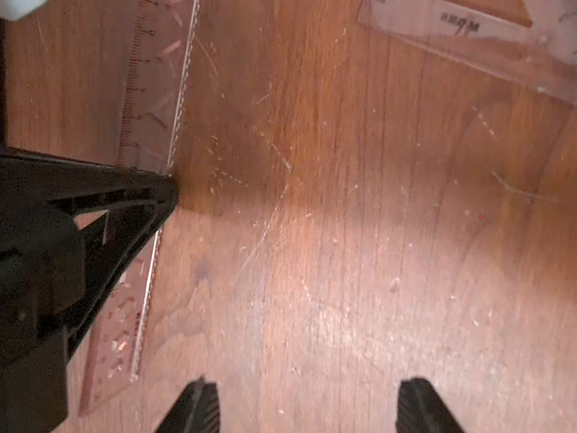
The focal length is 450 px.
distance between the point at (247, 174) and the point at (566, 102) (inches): 4.4
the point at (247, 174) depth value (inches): 7.0
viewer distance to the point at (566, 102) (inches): 4.7
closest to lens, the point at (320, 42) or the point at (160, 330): point at (320, 42)
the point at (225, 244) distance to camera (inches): 7.5
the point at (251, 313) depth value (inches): 7.5
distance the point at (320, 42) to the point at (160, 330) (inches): 5.5
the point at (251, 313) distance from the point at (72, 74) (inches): 5.4
